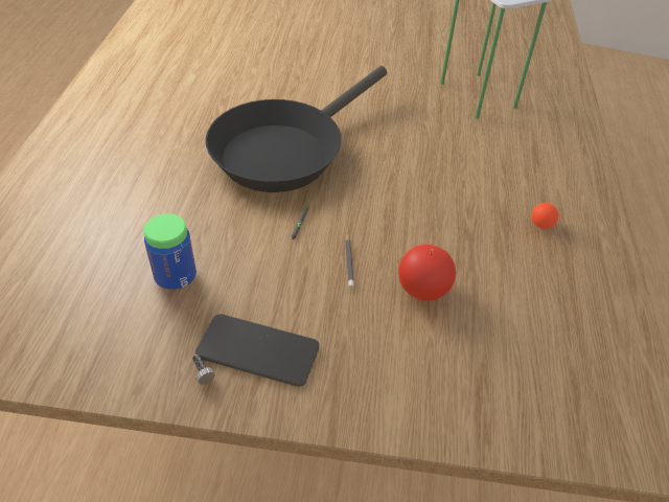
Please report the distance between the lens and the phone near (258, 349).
Its depth is about 0.861 m.
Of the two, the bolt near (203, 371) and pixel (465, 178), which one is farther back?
Pixel (465, 178), it's more distant.
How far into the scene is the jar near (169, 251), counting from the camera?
Roughly 0.876 m.
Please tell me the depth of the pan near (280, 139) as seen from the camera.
1.189 m or so.
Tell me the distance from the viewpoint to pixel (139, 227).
About 1.024 m from the camera.
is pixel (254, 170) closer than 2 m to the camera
yes
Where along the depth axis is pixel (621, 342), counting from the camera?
Its depth is about 0.901 m.
